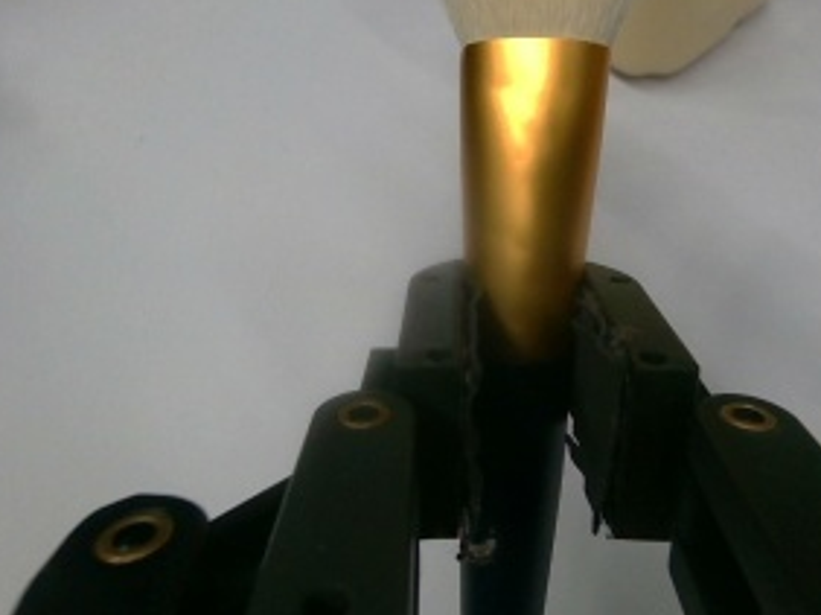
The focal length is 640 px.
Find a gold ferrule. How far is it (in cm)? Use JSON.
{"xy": [531, 77], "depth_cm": 8.0}
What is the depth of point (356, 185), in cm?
23.8
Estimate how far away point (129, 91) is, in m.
0.274
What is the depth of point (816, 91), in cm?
23.2
